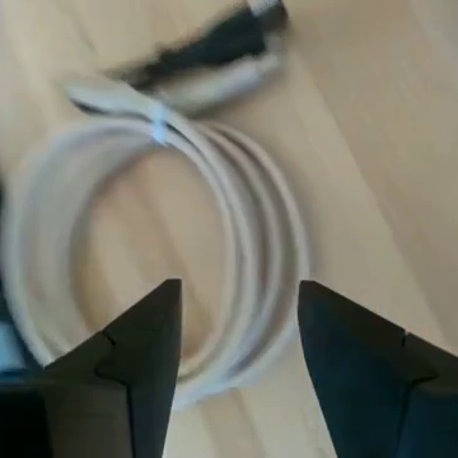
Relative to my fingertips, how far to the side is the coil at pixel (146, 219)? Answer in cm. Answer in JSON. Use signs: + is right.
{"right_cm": -4.2}
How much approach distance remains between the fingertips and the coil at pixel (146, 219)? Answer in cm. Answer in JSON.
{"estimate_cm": 11.0}
